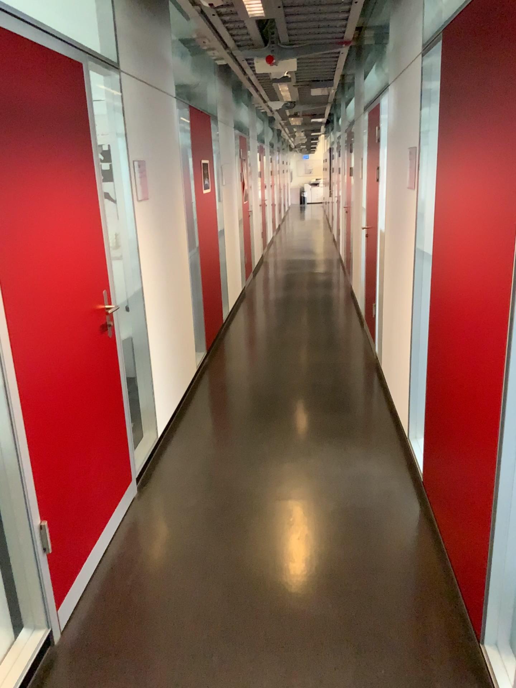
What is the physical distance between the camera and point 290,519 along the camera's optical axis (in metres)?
2.78

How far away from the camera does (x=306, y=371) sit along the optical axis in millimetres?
4824

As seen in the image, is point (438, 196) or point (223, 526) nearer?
point (438, 196)

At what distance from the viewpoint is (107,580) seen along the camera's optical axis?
2.41 m

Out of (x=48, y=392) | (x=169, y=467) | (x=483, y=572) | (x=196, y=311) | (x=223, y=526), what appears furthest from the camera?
(x=196, y=311)

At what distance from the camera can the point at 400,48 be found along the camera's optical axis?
130 inches

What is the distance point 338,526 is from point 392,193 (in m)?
2.21

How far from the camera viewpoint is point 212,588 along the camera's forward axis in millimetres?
2340

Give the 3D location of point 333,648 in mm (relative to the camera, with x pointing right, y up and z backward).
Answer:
(269, -1097, -2020)

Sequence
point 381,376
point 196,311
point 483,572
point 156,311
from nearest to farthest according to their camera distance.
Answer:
point 483,572 < point 156,311 < point 381,376 < point 196,311

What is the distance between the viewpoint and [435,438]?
261 cm

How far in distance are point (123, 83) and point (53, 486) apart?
6.92 ft

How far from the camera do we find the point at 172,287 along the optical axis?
400 centimetres

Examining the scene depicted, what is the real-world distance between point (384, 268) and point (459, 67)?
222cm

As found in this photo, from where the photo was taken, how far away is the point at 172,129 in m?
4.01

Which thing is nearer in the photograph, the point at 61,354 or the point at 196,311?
the point at 61,354

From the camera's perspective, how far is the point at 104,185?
8.83 ft

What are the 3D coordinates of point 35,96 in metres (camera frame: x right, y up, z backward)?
(-0.77, 0.83, -1.99)

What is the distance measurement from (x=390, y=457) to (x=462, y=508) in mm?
1299

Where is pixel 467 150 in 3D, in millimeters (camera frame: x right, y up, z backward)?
(706, 623, -1922)

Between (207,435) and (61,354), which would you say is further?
(207,435)

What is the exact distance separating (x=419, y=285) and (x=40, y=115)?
1855 mm

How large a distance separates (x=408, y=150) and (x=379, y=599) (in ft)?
7.64
